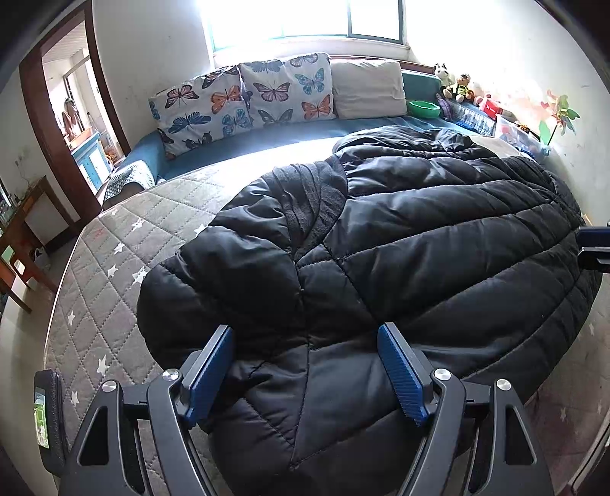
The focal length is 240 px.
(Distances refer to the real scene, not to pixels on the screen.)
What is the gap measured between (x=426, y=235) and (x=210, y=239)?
0.131 meters

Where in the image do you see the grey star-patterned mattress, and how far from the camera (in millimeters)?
(114,260), 281 millimeters

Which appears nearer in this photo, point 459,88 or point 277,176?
point 277,176

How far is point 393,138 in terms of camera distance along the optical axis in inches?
9.03

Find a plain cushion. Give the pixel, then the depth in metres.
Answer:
[368, 92], 1.267 metres

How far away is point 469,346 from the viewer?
0.106m

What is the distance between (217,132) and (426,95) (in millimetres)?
1671

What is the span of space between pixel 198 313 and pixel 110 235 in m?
0.371

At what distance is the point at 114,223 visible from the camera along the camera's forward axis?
13.41 inches

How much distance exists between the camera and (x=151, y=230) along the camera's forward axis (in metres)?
0.311

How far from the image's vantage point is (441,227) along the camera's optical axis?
137mm

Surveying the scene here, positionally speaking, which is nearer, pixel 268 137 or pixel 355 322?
pixel 355 322

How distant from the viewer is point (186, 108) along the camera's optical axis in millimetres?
1078

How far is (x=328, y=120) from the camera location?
52.91 inches

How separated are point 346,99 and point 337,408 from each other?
1.689 metres

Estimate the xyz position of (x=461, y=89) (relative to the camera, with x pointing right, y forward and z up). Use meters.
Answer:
(1.299, 1.218, 1.433)

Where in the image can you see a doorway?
(73, 126)

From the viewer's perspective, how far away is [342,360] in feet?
0.372

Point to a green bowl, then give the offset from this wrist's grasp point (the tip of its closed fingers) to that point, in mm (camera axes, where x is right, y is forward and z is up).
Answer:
(423, 109), offset (872, 1169, 1154)

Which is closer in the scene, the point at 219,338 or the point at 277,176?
the point at 219,338

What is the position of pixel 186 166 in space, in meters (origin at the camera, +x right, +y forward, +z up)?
(-0.661, 1.117, 0.531)

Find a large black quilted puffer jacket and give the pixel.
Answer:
[400, 248]
